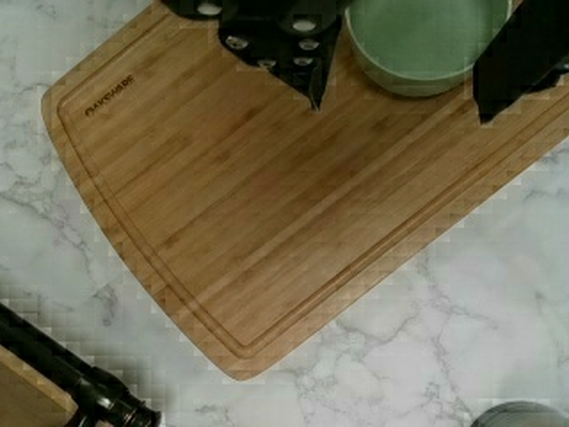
**Taking depth into account, what's the distance between the spot at 361,374 and the spot at 292,399? A rough figure will do.**
58 millimetres

**If you measured straight from the spot at 64,139 to the spot at 121,159 with a ruler, what would you get? A rough figure will do.**
55 millimetres

**Can you tell how far the spot at 121,159 is from the camera? A rough figure will do.**
456 millimetres

**Estimate the true distance between the spot at 427,84 and the spot at 313,118. A rough figure will do.**
95 millimetres

**The spot at 313,118 is how far from the camera? A rough figure will do.**
438 millimetres

